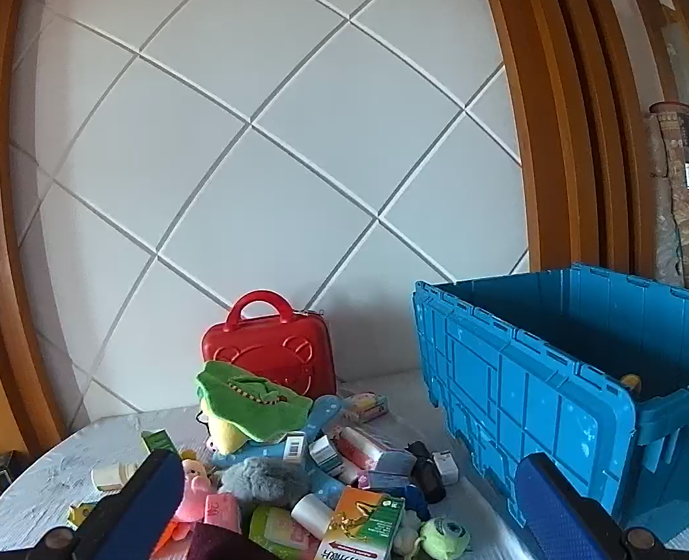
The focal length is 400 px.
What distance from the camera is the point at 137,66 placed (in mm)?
905

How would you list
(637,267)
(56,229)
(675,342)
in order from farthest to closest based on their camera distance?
(637,267)
(56,229)
(675,342)

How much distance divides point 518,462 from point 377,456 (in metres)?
0.26

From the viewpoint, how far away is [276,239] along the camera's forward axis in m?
1.03

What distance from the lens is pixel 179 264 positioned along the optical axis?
1.00m

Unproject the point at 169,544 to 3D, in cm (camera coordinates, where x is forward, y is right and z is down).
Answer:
(49.5, -28.7, 41.4)

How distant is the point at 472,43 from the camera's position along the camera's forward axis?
1028mm

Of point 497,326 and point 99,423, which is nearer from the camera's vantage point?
point 497,326

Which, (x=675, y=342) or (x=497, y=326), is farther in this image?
(x=675, y=342)

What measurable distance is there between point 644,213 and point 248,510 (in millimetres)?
1356

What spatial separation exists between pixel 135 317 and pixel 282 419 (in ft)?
2.00

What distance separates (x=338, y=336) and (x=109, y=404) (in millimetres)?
728

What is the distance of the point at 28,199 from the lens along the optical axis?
899mm

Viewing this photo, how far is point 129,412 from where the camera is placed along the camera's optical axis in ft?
3.38

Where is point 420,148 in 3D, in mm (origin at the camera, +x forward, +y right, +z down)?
(1056, 206, -367)

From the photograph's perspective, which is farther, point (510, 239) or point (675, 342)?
point (510, 239)

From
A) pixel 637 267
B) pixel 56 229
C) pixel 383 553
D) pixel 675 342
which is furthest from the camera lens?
pixel 637 267

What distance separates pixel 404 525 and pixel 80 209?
1090mm

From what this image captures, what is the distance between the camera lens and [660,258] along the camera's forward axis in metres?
1.06

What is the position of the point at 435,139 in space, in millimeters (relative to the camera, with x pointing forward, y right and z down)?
(1058, 252, -399)

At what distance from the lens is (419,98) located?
103.5cm

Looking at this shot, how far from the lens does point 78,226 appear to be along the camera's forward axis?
37.01 inches

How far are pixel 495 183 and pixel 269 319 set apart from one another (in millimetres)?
744
